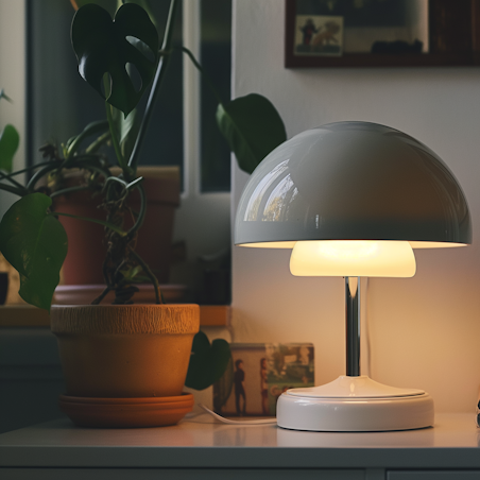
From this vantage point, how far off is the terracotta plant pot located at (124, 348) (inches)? 49.4
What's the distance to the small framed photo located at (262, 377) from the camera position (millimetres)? 1409
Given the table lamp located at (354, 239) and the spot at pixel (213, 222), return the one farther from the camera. spot at pixel (213, 222)
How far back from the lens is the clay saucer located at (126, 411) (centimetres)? 124.8
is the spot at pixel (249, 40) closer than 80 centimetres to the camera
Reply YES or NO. NO
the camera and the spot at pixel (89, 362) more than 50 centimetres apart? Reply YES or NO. YES
